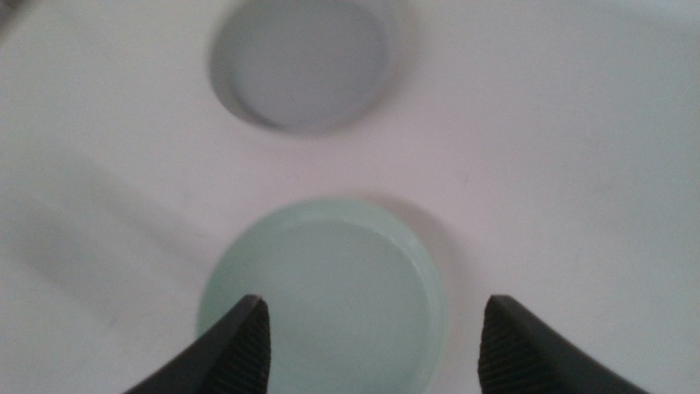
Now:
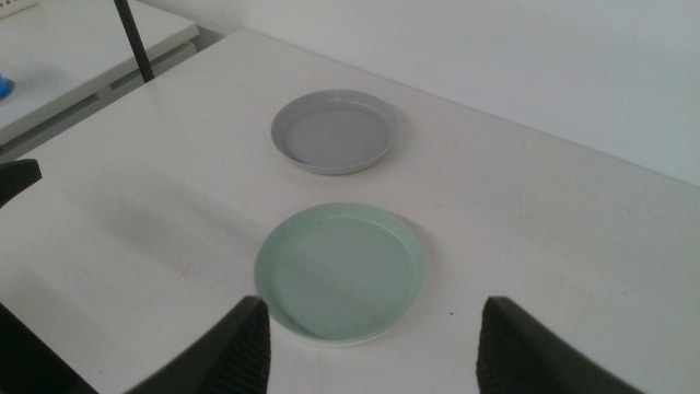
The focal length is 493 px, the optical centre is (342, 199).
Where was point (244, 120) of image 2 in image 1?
[176, 50]
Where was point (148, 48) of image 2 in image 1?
out of view
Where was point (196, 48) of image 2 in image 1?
out of view
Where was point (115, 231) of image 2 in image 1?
[21, 259]
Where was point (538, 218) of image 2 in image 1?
[629, 187]
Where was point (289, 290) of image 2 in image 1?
hidden
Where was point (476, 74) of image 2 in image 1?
out of view
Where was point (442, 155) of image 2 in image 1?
[470, 81]
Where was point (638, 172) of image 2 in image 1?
out of view
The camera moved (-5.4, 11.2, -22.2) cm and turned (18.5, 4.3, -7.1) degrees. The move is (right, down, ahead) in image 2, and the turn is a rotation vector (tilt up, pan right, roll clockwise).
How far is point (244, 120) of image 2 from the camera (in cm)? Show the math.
Match in image 1: (176, 50)
Lens distortion: small
Without the rotation = (176, 50) rotated by (-18.5, -4.3, 7.1) degrees = (153, 191)
Disparity in x = 153 - 244 = -91 px
Pixels from centre = 153 - 342 = -189 px
Depth = (focal length * move right - pixels from centre * move ahead) / disparity = (493 * (-5.4) - (-189) * (-22.2)) / (-91) = (-2662.2 - 4195.8) / (-91) = -6858 / (-91) = 75.4 cm
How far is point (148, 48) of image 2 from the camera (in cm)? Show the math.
Match in image 1: out of view, so can't triangulate
Estimated depth ≈ 94.6 cm
